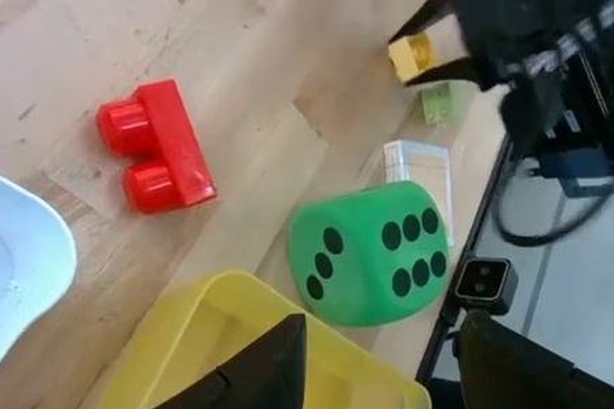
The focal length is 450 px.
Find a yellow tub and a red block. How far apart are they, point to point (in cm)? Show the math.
Yellow tub: at (366, 404), depth ≈ 32.8 cm
Red block: at (142, 123), depth ≈ 21.8 cm
Difference across the image ≈ 21.1 cm
Depth difference = 32.8 − 21.8 = 11.0 cm
Straight-line distance = √(difference across the image² + depth difference²) = √(21.1² + 11.0²) = 23.8 cm
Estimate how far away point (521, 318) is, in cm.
228.8
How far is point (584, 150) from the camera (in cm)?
74.9
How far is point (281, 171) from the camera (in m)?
0.306
